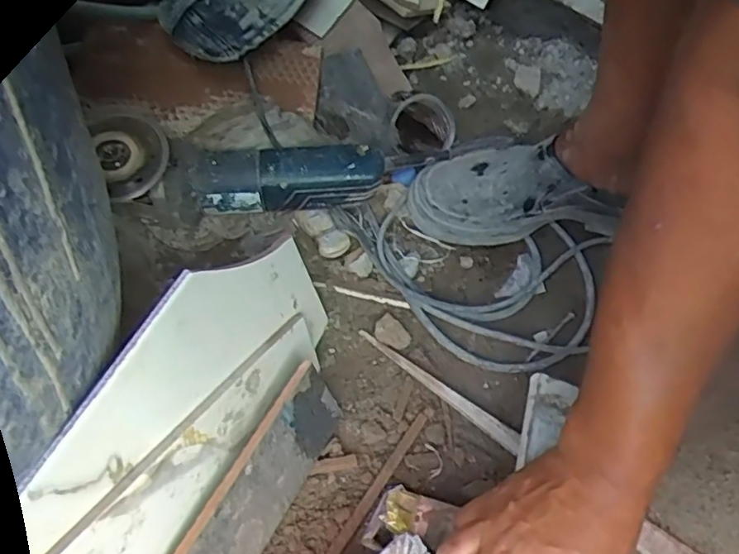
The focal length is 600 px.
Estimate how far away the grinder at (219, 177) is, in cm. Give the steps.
Edges: (93, 145), (380, 184)
Real size ≈ 27.8 cm
Apparent size = √((380 − 93)² + (184 − 145)²) = 290 px
Distance = focal length × real size / apparent size = 600 × 27.8 / 290 = 57.5 cm
